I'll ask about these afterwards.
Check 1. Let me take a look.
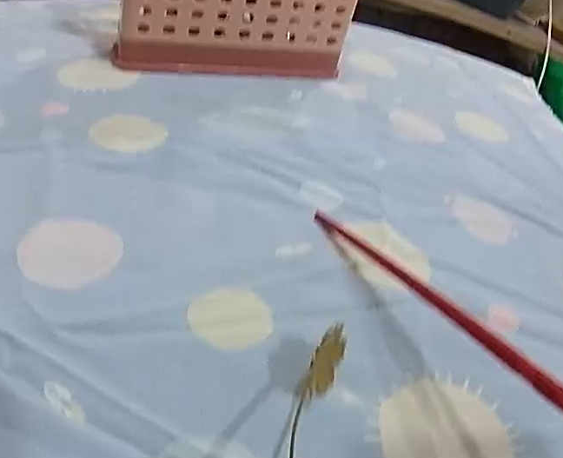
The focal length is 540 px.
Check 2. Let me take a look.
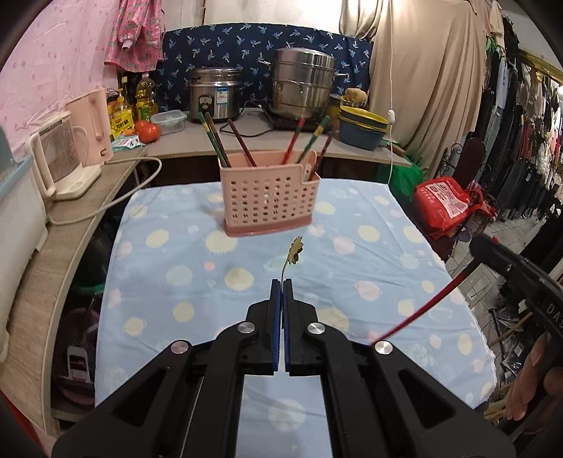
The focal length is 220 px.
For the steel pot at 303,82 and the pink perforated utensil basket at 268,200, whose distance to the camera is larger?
steel pot
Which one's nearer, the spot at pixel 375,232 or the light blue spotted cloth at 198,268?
light blue spotted cloth at 198,268
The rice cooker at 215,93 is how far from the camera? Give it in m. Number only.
0.747
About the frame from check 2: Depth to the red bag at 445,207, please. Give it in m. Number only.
0.864
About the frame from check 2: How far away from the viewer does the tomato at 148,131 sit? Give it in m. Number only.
0.637
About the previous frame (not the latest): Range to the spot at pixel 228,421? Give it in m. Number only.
0.179
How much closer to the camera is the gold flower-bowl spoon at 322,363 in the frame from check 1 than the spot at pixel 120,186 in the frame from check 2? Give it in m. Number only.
0.222
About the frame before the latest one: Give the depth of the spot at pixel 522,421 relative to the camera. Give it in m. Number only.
0.206
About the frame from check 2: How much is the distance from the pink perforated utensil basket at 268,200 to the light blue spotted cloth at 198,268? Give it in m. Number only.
0.173
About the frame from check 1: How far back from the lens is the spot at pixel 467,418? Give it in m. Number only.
0.201
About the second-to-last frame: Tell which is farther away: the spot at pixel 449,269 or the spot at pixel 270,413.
spot at pixel 449,269
